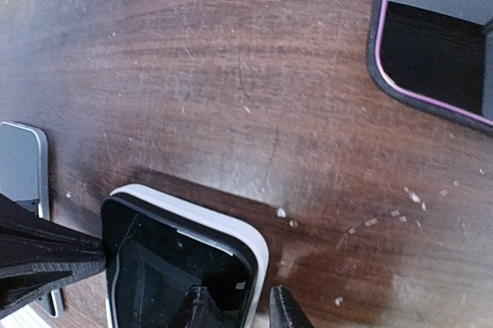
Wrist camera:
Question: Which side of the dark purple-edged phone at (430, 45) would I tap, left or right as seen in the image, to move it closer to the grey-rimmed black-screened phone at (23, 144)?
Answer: Right.

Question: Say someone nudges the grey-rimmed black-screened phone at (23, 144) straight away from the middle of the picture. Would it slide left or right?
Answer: Left.

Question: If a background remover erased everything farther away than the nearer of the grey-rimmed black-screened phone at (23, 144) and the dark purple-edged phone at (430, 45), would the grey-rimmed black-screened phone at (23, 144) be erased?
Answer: Yes.

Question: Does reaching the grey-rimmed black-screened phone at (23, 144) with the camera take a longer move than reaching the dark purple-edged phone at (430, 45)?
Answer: Yes.

